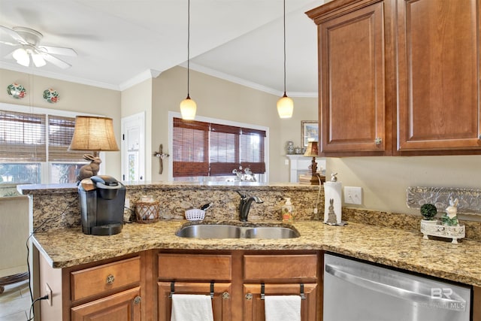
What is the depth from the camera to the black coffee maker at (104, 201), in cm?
151.9
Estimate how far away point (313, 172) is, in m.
2.043
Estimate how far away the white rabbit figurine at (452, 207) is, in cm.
136.1
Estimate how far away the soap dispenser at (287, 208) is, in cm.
185.5
